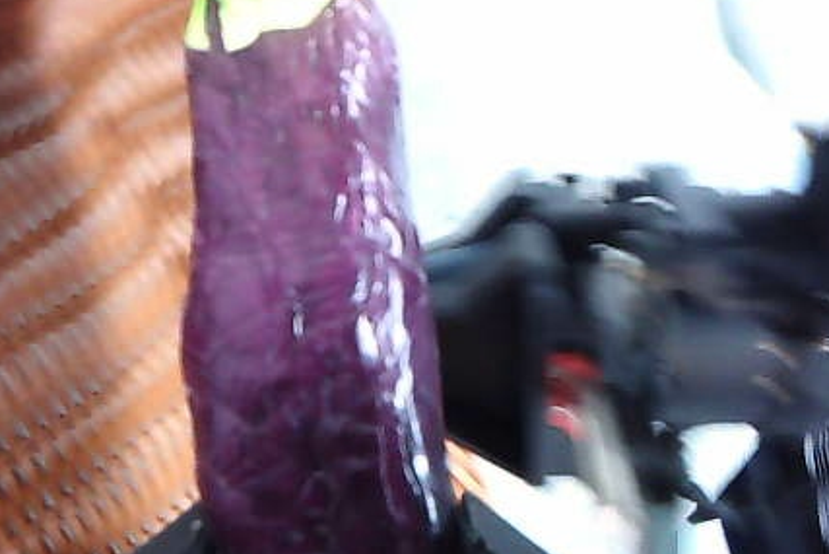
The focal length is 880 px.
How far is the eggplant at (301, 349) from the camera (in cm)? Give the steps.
Actual size ≈ 3.2 cm
Edge pixels: (184, 362), (433, 335)
Size in pixels = sqrt((433 - 184)^2 + (362 - 335)^2) = 250 px
Distance = focal length * actual size / size in pixels = 880 * 3.2 / 250 = 11.3 cm
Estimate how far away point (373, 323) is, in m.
0.106
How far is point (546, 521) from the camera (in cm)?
33.3
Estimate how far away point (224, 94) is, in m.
0.114
